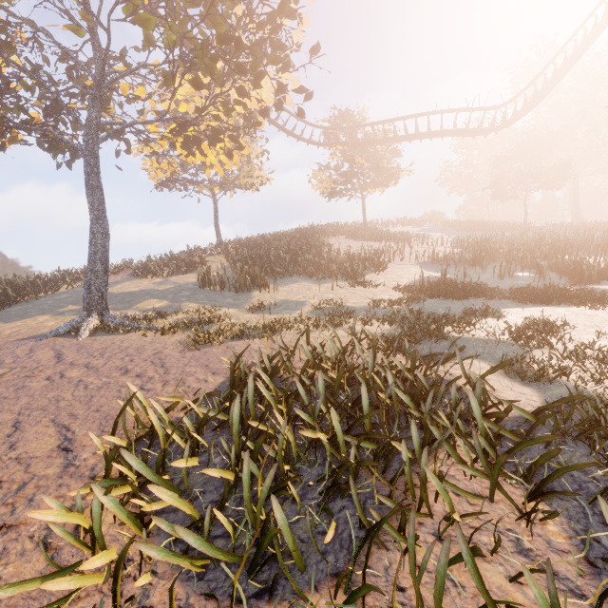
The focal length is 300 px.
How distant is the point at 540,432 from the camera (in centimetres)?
427

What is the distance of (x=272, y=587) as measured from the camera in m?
2.33

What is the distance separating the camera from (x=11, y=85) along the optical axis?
17.2 m

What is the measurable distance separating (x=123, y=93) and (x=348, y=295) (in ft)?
52.7

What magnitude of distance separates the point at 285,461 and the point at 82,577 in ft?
6.29

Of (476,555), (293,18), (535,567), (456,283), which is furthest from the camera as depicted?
(456,283)

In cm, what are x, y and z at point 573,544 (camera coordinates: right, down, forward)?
(238, 213, 269)

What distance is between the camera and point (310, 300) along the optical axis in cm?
1331

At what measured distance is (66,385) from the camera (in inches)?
250

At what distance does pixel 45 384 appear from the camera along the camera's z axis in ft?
21.1

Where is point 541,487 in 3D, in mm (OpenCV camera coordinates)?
(2440, 1892, 3129)

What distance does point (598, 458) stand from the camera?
3.74 metres

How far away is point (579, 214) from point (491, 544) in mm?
59797

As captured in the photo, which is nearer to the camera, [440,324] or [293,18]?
[440,324]

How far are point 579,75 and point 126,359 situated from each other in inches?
2288

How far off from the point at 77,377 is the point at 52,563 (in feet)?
16.9

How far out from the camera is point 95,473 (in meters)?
3.75

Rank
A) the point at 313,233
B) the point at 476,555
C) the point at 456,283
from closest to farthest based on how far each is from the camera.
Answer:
the point at 476,555, the point at 456,283, the point at 313,233

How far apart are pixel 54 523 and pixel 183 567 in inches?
44.9

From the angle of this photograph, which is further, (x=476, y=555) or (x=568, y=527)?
(x=568, y=527)

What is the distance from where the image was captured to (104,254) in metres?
11.2

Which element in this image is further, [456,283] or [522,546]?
[456,283]

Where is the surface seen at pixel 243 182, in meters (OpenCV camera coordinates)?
(-5.06, -10.17, 25.52)
